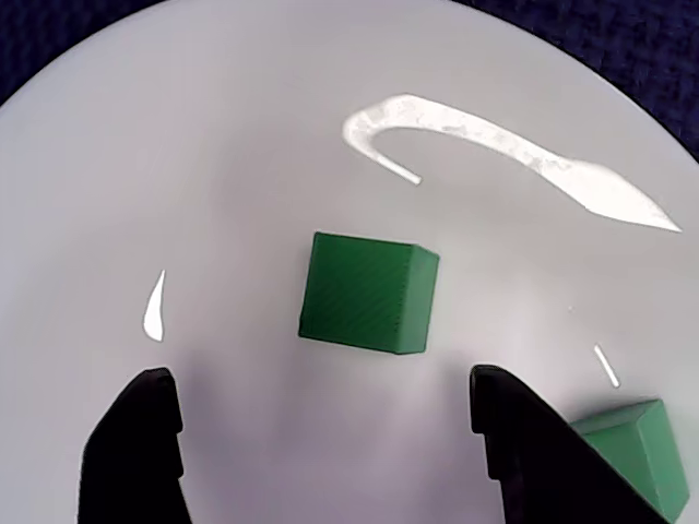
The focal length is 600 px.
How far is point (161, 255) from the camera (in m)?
0.14
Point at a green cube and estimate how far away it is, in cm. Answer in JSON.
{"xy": [369, 288], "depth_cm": 11.7}
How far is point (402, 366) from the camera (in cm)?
12.6
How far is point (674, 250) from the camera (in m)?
0.11
